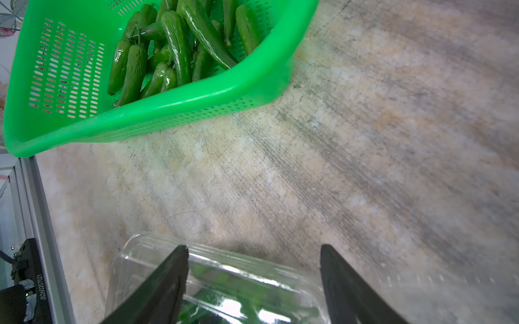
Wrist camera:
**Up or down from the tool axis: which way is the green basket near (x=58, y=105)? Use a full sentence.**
For pointing at the green basket near (x=58, y=105), the required vertical shift in the end effector's frame is up.

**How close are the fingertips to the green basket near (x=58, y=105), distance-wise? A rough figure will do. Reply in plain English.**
Straight-line range from the fingertips to the green basket near (x=58, y=105): 34 centimeters.

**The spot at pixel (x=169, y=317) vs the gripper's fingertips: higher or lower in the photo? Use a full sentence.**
The spot at pixel (x=169, y=317) is lower in the photo.

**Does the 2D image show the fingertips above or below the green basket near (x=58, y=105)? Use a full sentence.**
The fingertips appear below the green basket near (x=58, y=105) in the 2D image.

